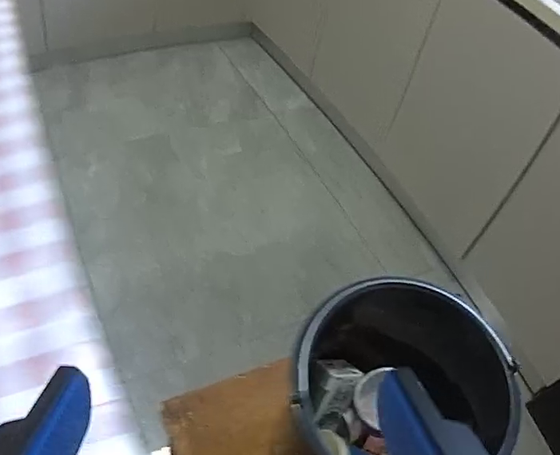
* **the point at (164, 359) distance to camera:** 105.3 cm
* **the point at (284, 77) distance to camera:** 186.0 cm
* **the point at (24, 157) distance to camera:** 24.2 cm
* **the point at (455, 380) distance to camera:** 50.0 cm
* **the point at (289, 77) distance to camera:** 186.3 cm
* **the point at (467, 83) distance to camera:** 109.8 cm
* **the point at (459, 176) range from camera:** 121.9 cm
